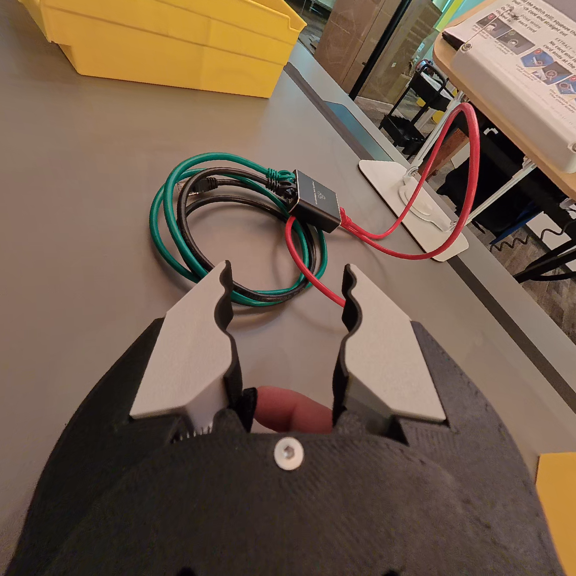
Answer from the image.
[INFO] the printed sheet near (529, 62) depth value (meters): 0.297
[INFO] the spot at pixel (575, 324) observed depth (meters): 2.517
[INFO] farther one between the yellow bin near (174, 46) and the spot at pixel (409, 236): spot at pixel (409, 236)
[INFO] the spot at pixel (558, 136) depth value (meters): 0.255
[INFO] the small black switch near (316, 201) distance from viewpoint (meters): 0.250
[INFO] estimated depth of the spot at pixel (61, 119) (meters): 0.214
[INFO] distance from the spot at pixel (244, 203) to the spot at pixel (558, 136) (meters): 0.338
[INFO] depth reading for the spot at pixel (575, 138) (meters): 0.249
